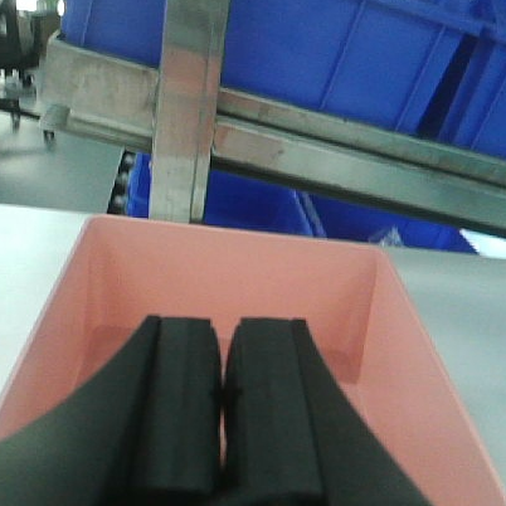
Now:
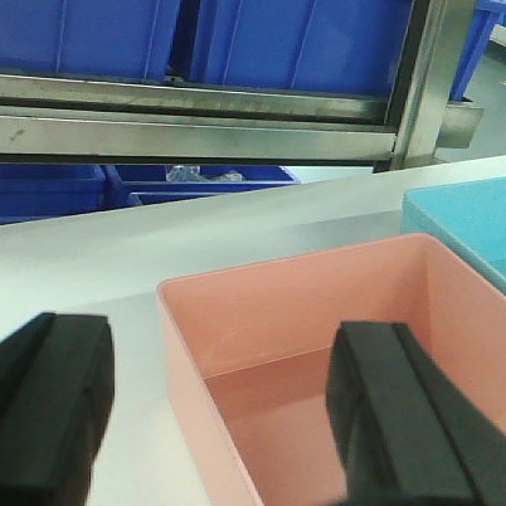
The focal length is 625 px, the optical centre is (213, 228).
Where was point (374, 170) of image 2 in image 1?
out of view
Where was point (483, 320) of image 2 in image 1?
out of view
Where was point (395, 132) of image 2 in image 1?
out of view
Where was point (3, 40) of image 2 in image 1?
[283, 75]
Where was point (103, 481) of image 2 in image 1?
hidden
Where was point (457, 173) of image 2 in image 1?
out of view
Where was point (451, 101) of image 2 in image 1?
out of view
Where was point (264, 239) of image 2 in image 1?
[488, 302]
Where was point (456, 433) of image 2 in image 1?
on the gripper
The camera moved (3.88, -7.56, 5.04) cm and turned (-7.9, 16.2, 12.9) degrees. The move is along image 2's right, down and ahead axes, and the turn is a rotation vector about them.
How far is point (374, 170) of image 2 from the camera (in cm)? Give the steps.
In image 1: out of view, so can't triangulate
Depth ≈ 85.7 cm
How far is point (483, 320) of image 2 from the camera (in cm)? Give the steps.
In image 1: out of view, so can't triangulate
Depth ≈ 44.5 cm
